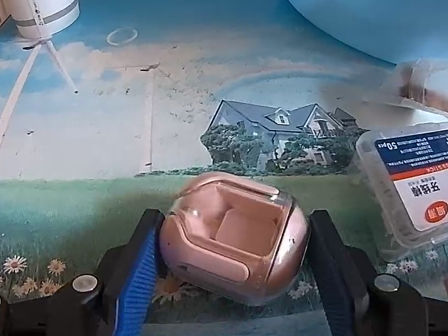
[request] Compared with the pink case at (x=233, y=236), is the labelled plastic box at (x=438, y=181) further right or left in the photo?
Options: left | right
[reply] right
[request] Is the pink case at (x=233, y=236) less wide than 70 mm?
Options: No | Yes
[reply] Yes
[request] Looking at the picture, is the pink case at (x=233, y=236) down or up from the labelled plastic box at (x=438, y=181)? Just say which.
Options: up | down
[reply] down
